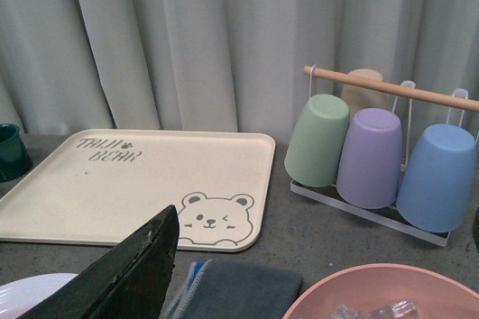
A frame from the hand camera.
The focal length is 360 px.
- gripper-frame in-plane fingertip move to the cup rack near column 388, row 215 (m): 0.12 right, 0.26 down
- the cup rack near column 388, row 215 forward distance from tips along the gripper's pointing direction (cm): 28
